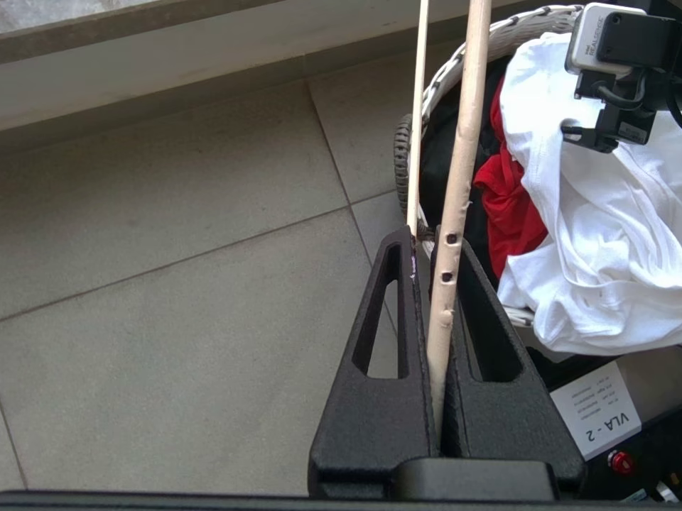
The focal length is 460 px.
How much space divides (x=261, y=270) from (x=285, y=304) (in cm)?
6.8

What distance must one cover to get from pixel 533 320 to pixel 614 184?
0.153 meters

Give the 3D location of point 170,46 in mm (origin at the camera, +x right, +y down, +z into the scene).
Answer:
(-216, -268, 615)

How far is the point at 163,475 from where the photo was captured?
73.3cm

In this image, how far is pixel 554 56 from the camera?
1.467 feet

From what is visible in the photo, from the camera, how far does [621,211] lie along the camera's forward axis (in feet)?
1.305

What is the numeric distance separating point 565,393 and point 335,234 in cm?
42.9

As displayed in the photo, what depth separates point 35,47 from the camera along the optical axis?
0.535m

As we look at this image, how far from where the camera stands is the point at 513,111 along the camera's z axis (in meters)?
0.474

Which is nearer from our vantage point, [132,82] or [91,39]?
[91,39]

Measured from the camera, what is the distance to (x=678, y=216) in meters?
0.395

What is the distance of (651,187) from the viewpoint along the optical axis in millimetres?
400

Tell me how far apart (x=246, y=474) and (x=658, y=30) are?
76.0cm

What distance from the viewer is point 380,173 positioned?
0.810 m

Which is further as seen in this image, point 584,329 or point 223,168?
point 223,168

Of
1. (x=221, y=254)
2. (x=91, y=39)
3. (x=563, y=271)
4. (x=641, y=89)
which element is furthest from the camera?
(x=221, y=254)

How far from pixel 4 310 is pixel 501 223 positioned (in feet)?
2.399

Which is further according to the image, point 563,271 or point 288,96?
point 288,96

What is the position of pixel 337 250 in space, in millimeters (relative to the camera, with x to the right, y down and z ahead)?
(-4, -9, 790)

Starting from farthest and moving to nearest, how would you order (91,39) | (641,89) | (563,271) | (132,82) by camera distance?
(132,82) → (91,39) → (563,271) → (641,89)

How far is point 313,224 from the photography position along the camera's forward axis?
0.791 m

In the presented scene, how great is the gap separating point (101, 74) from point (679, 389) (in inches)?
33.54

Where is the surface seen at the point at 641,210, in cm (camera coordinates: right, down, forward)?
(27.3, -4.1, 39.9)
